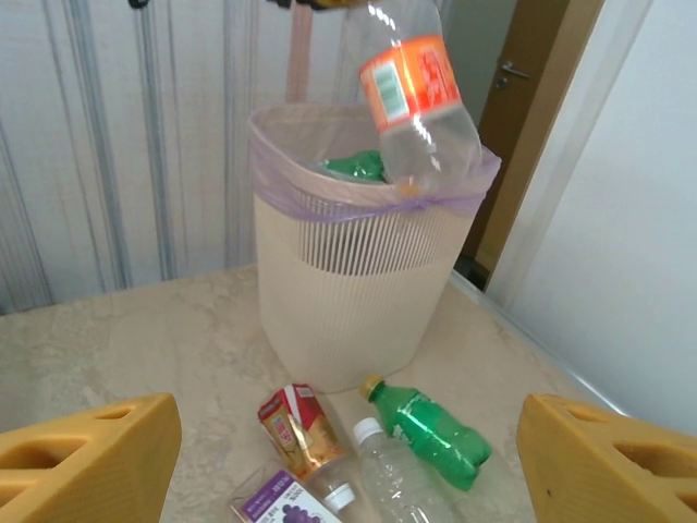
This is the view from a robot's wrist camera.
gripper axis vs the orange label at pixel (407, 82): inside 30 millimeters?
No.

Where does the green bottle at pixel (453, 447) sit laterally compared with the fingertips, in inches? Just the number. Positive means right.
4.4

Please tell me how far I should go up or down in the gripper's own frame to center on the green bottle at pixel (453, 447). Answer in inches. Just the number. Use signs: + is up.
-12.4

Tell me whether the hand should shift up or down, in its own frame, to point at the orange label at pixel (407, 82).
up

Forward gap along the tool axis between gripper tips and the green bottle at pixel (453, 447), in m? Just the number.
0.252

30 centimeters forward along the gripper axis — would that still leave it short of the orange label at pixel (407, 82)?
No.

